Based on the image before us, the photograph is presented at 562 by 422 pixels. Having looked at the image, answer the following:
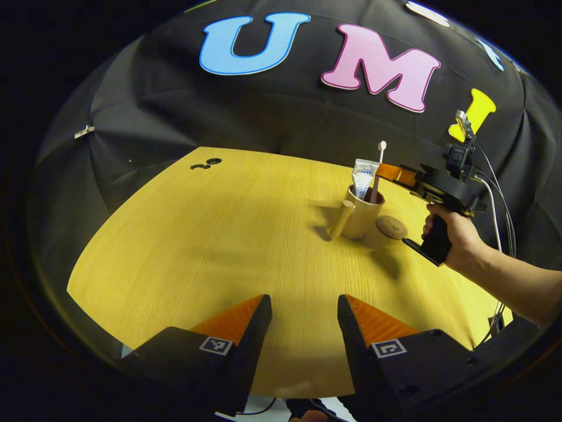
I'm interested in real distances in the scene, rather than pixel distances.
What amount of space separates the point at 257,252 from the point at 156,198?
1.084ft

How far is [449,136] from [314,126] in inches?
20.40

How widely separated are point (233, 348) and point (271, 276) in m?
0.22

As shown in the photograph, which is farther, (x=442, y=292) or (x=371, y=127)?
(x=371, y=127)

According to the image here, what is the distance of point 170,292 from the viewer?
0.771ft

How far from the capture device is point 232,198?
0.44 metres

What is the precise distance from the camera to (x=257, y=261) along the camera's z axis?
12.16 inches

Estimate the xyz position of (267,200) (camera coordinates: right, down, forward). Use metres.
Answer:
(-0.032, -0.028, 0.451)

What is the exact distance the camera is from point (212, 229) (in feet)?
1.17

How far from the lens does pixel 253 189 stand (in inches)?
19.20

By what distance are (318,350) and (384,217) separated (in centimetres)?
40.2

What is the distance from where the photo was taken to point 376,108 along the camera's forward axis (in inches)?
17.89

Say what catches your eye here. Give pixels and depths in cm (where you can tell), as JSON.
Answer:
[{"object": "tan cup", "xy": [363, 215], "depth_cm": 33.1}, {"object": "round brown coaster", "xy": [391, 227], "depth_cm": 41.2}, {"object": "white toothbrush", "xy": [381, 146]}, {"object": "wooden desktop", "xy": [215, 234], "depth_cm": 34.7}]

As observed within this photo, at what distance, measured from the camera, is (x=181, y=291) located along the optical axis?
0.24 meters

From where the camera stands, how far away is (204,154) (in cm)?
65.4

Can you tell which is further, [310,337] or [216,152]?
[216,152]

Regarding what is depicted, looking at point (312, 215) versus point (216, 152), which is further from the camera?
point (216, 152)

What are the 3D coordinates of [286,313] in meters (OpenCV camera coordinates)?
(0.003, 0.167, 0.234)
